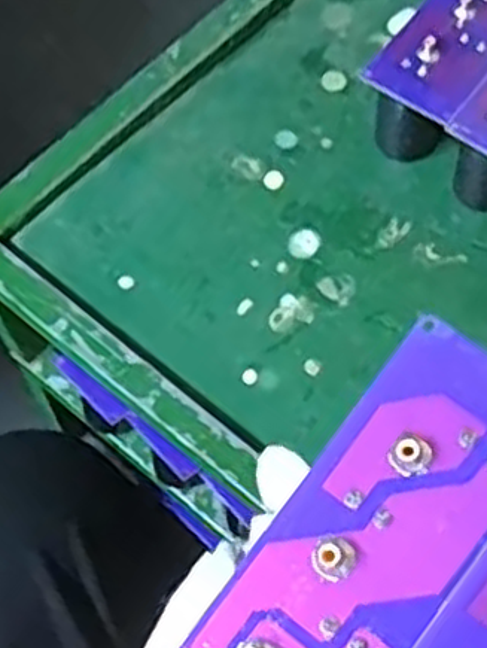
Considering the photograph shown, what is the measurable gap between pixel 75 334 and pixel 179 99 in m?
0.163

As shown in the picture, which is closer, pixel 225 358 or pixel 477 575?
pixel 477 575

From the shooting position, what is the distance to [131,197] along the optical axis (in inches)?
22.00

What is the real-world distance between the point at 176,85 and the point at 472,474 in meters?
0.385

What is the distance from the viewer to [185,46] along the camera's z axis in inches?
23.47

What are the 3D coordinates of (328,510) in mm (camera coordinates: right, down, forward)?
(24, 52, 267)

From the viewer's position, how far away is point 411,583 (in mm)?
254

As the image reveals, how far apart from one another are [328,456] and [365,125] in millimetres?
348

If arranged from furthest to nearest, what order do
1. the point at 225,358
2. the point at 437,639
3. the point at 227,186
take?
the point at 227,186
the point at 225,358
the point at 437,639

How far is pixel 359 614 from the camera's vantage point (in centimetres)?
25.6

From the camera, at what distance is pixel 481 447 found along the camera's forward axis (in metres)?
0.259

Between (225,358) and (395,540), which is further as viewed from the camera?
(225,358)

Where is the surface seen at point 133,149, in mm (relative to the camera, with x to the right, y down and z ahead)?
(-60, -95, 573)

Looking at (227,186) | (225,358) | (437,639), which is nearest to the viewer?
(437,639)

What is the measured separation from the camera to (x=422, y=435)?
0.871ft

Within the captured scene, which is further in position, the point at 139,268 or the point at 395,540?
the point at 139,268

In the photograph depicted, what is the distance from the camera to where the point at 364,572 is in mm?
260

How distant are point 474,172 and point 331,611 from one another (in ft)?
1.148

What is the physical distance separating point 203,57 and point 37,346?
0.203 m

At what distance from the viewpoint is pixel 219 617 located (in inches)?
10.53

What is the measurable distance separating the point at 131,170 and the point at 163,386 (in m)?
0.139

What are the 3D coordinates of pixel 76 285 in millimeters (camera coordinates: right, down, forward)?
(-86, -19, 528)

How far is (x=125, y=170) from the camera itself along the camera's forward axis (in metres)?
0.568
